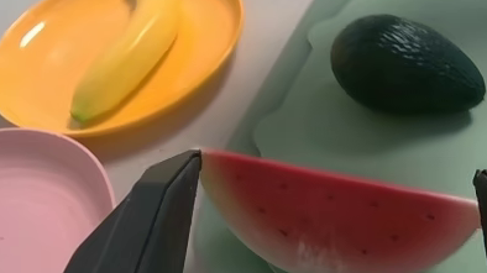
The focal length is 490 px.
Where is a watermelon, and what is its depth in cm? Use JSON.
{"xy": [335, 229], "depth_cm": 21.6}
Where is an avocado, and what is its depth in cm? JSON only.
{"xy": [392, 63], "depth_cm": 28.2}
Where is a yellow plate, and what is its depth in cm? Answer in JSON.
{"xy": [41, 57], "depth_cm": 39.2}
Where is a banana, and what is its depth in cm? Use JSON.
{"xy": [122, 66], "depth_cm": 34.3}
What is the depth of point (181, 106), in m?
0.344
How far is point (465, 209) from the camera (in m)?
0.193
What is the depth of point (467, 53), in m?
0.330
